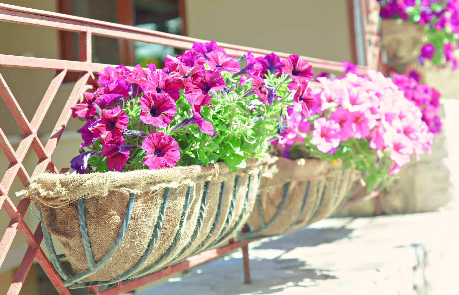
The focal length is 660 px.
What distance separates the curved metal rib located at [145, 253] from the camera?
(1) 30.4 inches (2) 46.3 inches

2

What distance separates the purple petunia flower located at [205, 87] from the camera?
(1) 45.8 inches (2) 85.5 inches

1

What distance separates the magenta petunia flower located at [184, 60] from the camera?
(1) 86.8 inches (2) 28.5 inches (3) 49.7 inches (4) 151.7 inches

3

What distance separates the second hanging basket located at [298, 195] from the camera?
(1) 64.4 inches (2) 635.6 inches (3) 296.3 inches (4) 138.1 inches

1

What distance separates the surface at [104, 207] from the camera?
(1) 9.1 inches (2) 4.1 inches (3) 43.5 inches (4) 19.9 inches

3

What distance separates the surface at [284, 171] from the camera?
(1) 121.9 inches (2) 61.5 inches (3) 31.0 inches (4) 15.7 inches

2

